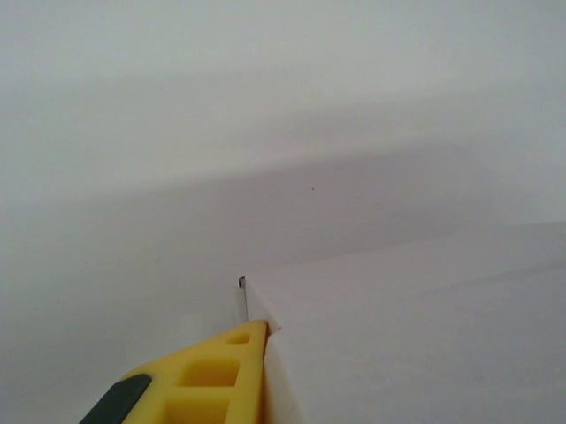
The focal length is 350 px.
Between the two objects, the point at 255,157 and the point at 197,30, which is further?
the point at 197,30

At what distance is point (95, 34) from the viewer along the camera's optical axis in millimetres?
256

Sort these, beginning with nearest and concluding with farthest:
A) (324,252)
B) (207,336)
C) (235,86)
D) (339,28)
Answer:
(207,336), (324,252), (235,86), (339,28)

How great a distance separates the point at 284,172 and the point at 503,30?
28.3cm

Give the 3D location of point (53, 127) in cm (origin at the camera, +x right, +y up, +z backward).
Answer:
(-14.6, 5.5, -22.2)

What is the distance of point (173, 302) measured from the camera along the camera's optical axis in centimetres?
19.2

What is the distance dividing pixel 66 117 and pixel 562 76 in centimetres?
42.1

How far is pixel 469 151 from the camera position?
27.0cm

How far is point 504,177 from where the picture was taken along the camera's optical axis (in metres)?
0.266

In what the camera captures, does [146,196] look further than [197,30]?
No

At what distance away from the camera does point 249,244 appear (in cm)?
21.3

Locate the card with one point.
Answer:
(416, 336)

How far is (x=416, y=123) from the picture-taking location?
0.273 meters

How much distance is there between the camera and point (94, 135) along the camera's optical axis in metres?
0.224

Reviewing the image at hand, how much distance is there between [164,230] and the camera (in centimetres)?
20.8

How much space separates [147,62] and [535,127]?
320 millimetres

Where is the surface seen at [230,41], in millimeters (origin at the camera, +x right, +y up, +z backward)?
(-39, 137, -275)

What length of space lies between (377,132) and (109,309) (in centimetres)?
21.5
